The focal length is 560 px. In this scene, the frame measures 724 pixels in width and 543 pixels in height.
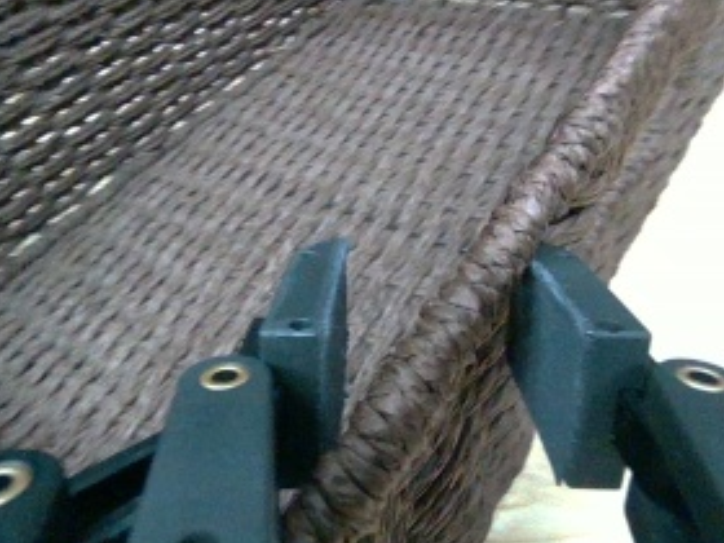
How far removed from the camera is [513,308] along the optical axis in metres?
0.093

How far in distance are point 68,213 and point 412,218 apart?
17.3 cm

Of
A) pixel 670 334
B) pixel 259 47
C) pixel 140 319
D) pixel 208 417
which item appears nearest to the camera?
pixel 208 417

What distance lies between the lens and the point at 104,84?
0.922 feet

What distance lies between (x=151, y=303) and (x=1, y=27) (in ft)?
0.453

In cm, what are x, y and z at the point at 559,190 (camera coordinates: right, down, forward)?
(3.4, -1.4, 9.6)

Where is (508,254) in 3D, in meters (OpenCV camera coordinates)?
(0.023, -0.003, 0.089)

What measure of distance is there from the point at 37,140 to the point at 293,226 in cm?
13.1

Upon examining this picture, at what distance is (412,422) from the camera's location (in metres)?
0.075

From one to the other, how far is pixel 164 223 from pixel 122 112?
0.072m

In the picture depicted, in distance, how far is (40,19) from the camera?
0.830ft

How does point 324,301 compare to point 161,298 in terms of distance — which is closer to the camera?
point 324,301

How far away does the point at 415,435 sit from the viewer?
7.5 centimetres

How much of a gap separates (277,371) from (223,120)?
26.2 centimetres

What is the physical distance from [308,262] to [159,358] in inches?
5.54

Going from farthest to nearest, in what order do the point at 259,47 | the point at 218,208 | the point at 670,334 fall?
the point at 259,47
the point at 218,208
the point at 670,334

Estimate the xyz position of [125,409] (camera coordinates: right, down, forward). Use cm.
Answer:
(-8.4, 4.9, 20.3)

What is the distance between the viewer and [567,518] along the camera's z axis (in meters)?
0.168

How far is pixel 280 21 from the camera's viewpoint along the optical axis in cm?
34.3

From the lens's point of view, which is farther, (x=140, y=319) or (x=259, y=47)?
(x=259, y=47)

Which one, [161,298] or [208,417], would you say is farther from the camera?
[161,298]

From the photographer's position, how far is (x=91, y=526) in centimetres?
6.3

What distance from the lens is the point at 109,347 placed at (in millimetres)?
223
